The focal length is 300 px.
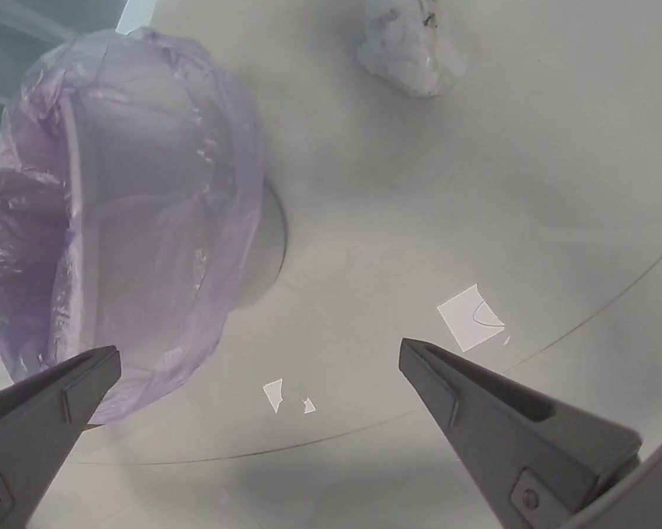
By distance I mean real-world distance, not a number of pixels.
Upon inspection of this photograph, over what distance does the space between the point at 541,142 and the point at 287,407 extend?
1.254 ft

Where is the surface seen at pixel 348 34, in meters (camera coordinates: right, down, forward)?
(0.031, -0.251, 0.281)

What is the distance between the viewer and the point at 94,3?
0.30 m

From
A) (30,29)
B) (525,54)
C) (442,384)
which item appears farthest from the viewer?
(30,29)

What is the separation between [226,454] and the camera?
40.1cm

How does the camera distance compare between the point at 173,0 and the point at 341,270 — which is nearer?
the point at 341,270

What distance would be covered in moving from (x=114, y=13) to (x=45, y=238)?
1.625 ft

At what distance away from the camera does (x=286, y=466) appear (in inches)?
14.42

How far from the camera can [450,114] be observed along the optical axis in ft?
0.86

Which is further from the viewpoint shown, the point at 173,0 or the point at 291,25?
the point at 173,0

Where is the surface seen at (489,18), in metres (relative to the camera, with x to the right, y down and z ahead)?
(0.175, -0.232, 0.234)

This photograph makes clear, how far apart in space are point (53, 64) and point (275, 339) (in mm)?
331

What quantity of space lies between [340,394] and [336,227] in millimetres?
180

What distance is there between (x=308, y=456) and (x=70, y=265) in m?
0.35

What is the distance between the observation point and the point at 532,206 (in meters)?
0.25

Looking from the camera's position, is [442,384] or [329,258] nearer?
[442,384]

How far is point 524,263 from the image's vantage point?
0.854 feet

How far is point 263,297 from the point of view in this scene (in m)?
0.35

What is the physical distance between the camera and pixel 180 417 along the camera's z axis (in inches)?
16.84

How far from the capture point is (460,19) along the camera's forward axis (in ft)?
0.80

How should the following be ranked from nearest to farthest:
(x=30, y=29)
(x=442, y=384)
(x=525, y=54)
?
(x=442, y=384) → (x=525, y=54) → (x=30, y=29)

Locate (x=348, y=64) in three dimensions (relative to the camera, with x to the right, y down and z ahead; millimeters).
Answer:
(28, -212, 286)

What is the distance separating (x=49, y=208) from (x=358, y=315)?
0.32 m
